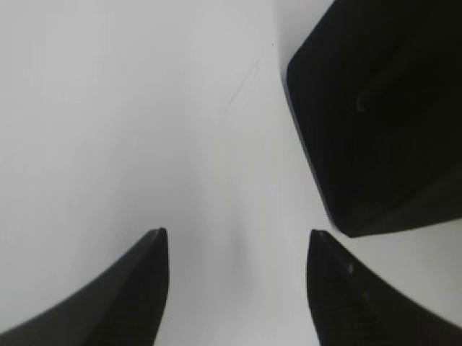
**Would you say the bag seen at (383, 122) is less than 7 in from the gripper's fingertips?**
yes

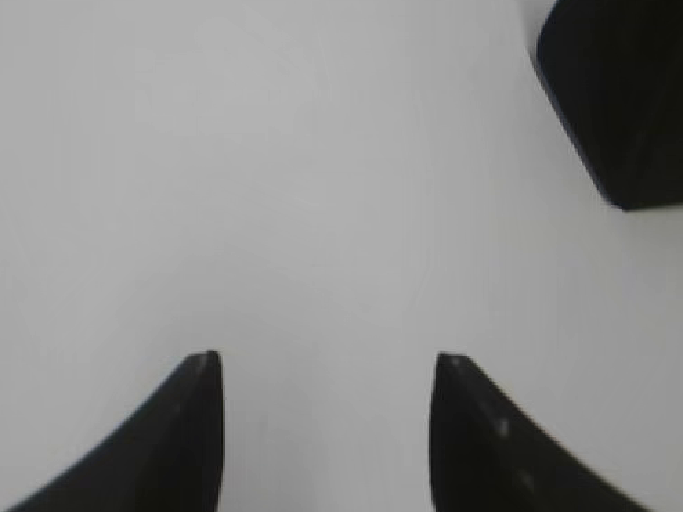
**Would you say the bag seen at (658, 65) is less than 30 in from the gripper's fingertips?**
yes

